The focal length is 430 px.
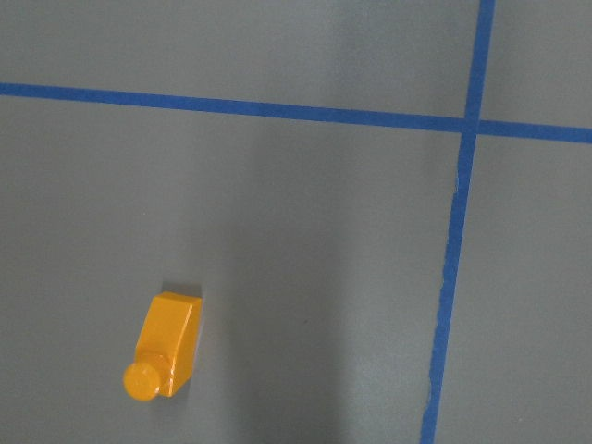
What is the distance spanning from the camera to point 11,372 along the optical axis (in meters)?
0.359

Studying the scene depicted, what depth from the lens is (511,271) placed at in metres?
0.300

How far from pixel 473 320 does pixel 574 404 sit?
3.57 inches

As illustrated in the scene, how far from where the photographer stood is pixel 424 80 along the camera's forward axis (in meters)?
0.301

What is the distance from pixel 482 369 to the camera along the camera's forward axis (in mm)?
306

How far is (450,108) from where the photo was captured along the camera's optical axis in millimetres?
299

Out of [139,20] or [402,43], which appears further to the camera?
[139,20]

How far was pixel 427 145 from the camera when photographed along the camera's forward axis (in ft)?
0.994

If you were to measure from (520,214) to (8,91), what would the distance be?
0.406 meters

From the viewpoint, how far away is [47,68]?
0.341 metres

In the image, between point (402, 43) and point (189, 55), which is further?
point (189, 55)

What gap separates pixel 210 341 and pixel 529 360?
234mm

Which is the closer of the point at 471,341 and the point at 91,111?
the point at 471,341

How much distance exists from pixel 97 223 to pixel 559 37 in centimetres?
36.3

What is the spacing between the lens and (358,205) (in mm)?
312

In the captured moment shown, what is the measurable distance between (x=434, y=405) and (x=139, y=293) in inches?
9.45

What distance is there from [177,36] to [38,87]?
0.123 m

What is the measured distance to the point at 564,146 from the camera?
0.290m

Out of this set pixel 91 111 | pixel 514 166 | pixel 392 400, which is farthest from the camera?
pixel 91 111

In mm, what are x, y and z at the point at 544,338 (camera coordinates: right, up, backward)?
(173, -82, -299)

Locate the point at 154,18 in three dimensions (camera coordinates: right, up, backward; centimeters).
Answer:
(-10.9, 15.5, -32.6)

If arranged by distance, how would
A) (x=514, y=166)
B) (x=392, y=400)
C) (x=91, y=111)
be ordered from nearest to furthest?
(x=514, y=166)
(x=392, y=400)
(x=91, y=111)

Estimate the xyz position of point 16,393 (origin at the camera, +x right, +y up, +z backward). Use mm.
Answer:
(-238, -146, -360)
